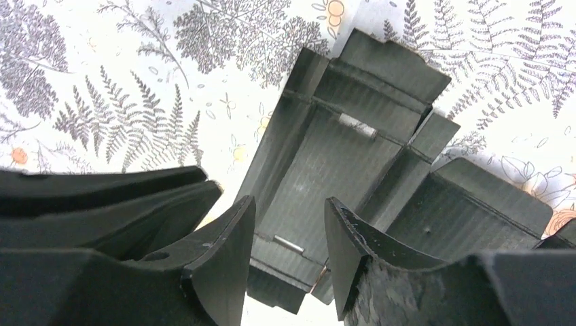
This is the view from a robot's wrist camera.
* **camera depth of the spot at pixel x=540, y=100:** 19 centimetres
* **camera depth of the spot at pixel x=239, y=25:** 22 centimetres
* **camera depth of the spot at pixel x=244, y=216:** 11 centimetres
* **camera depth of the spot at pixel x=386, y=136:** 22 centimetres
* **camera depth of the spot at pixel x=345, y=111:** 22 centimetres
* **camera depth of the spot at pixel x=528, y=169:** 21 centimetres
